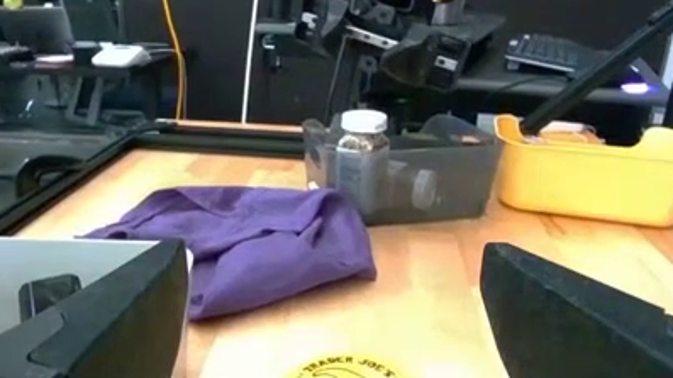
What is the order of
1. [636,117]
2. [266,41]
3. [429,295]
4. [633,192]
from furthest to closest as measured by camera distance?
1. [266,41]
2. [636,117]
3. [633,192]
4. [429,295]

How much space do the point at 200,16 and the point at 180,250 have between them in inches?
115.62

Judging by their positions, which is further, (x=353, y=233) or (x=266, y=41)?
(x=266, y=41)

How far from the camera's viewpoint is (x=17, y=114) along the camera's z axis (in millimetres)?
3247

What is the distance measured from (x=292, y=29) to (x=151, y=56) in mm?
1248

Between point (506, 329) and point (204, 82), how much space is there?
9.732 ft

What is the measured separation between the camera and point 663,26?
2.249 ft

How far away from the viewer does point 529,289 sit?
0.303 feet

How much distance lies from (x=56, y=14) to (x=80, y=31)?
49.7 cm

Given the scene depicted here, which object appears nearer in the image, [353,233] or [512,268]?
[512,268]

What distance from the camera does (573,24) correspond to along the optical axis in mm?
2840

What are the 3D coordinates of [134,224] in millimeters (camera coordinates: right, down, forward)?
(-202, 36, 530)

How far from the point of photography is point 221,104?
2.906 meters

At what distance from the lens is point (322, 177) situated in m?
0.580

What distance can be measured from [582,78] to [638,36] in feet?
0.248

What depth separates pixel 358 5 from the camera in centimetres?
58.0

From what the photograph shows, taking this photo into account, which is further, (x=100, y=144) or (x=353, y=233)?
(x=100, y=144)

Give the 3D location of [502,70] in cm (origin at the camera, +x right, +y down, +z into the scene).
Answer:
(30.8, -22.5, 106.9)

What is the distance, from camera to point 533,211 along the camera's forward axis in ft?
2.074

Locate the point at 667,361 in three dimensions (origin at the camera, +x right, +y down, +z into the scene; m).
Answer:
(0.037, 0.019, 0.067)

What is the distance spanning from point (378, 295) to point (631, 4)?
2890 millimetres

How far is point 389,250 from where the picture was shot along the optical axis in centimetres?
53.0

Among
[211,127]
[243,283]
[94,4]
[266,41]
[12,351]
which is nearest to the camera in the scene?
[12,351]
